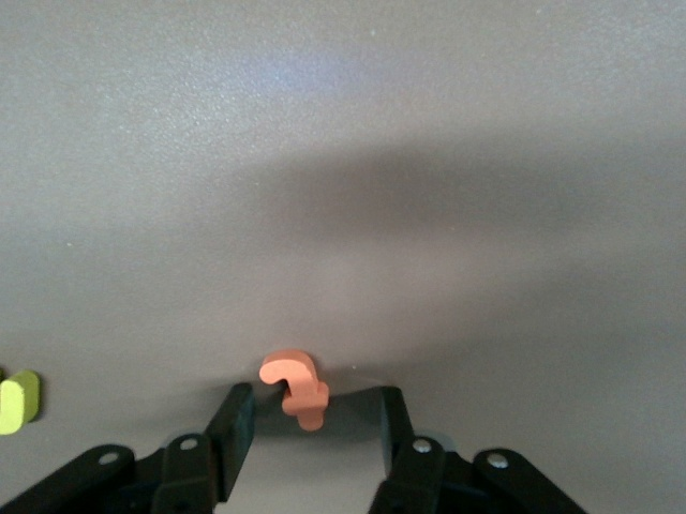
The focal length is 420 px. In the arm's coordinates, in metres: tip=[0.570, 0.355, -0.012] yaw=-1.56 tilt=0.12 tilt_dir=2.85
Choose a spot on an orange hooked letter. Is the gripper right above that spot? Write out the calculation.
Orange hooked letter: pixel (298, 387)
Spot straight below the gripper: (318, 409)
Offset right in the picture ≈ -0.006 m
Offset up in the picture ≈ 0.019 m
Picture right, in the arm's axes = (cos(yaw), sin(yaw)) = (cos(-1.56), sin(-1.56)) = (0.011, -1.000)
Picture up, in the arm's axes = (-sin(yaw), cos(yaw)) = (1.000, 0.011)
Move = offset right × picture right + offset up × picture up = -0.006 × (0.011, -1.000) + 0.019 × (1.000, 0.011) = (0.019, 0.006) m
New position = tip + move = (0.570, 0.355) + (0.019, 0.006) = (0.589, 0.361) m
Distance to move = √(0.019² + 0.006²) = 0.01992 m
Lined up (within 0.02 m)? 0.01992 < 0.02, so yes
